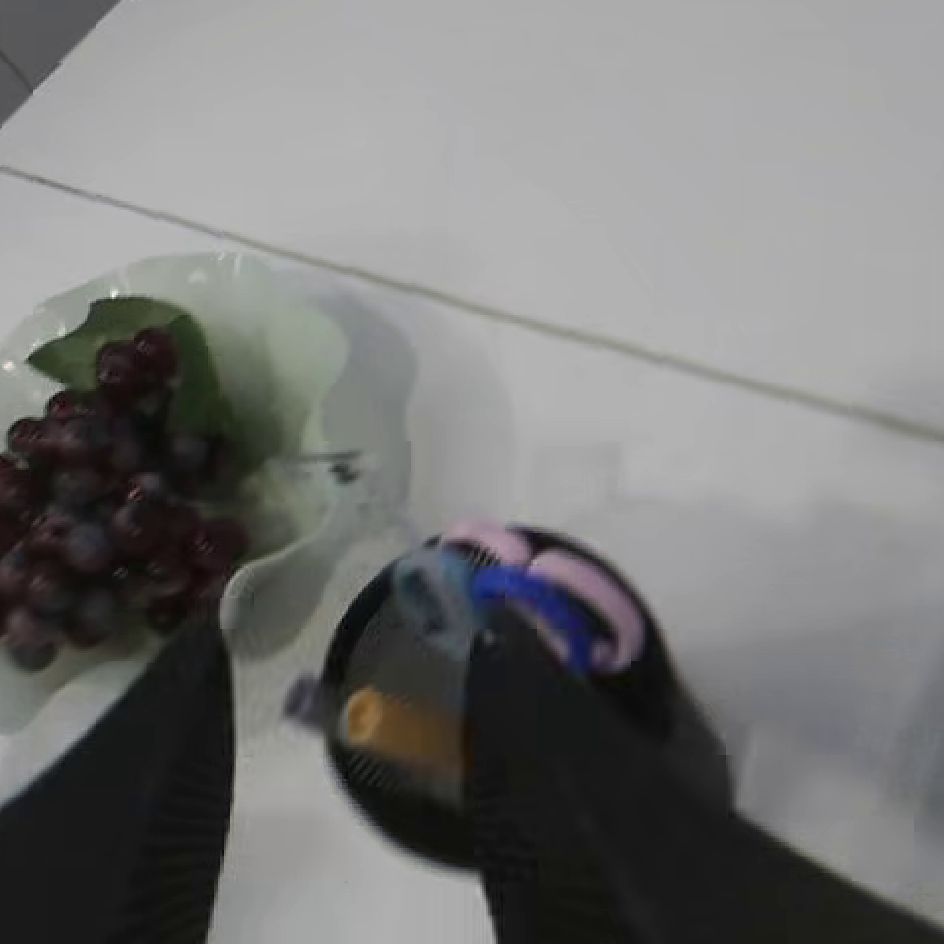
in-hand camera vertical offset from the tool axis to the orange-tipped stick at column 398, row 726: Down: 6.9 cm
the scissors at column 545, row 592 depth from viewpoint: 20.6 cm
gripper lateral delta to the orange-tipped stick at column 398, row 726: Right: 1.3 cm
the scissors at column 545, row 592 lateral side relative to the gripper: Right
left or right from the jaws to the grape at column 95, row 520: Left
forward reach from fingertips to the grape at column 95, row 520: 21.7 cm
